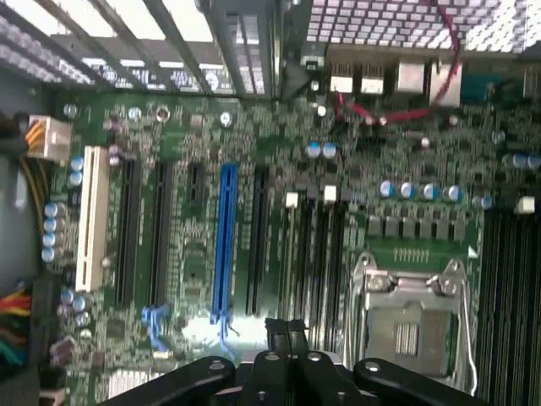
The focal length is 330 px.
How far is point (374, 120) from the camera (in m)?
0.202
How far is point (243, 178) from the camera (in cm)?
21.0
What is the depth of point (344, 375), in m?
0.100
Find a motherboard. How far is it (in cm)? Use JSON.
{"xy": [218, 216], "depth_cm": 20.4}
